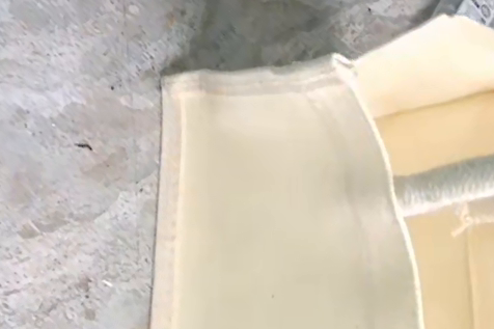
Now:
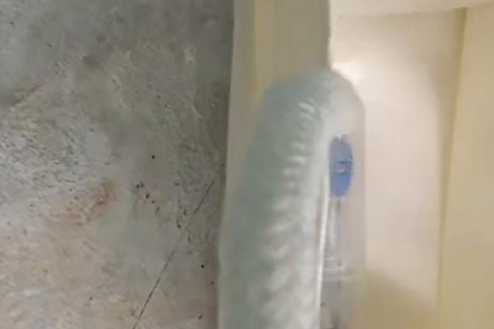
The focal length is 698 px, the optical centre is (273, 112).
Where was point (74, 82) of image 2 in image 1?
hidden
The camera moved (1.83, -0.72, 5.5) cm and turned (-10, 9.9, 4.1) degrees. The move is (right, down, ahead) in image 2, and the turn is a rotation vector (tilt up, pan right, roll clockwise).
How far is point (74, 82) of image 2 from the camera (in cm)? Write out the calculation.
Same point in image 1: hidden, so can't triangulate
Estimated depth ≈ 31.4 cm
